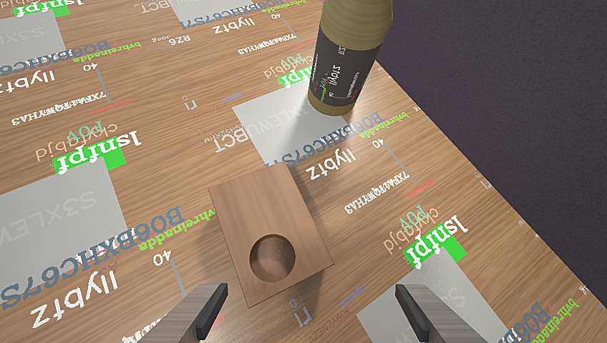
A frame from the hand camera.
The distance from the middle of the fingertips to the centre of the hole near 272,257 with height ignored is 0.021 m.
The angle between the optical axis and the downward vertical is 25 degrees.
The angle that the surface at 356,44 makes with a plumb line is 0 degrees.
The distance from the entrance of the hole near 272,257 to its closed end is 0.014 m.
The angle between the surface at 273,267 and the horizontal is 0 degrees.
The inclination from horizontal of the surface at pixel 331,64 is 90 degrees.
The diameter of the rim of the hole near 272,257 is 0.029 m.
